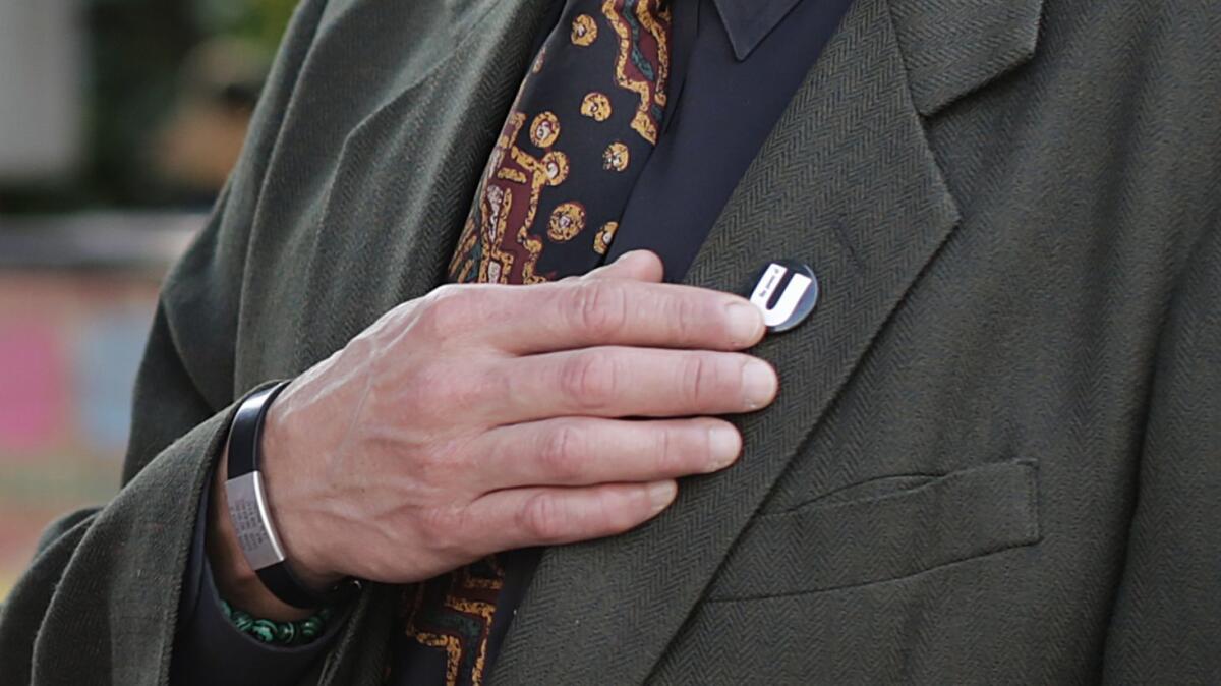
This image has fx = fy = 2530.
Prompt: Let me know the length of the black bracelet band.
A. 8 centimetres
B. 11 centimetres
Response: A

Prompt: Roughly how far is the lapel pin at (783, 293) from the breast pocket at (883, 531) in the actual scene?
A. 4 centimetres
B. 8 centimetres
C. 2 centimetres
Response: B

Prompt: Determine whether the lapel pin at (783, 293) is narrower than 6 centimetres.
A. No
B. Yes
Response: B

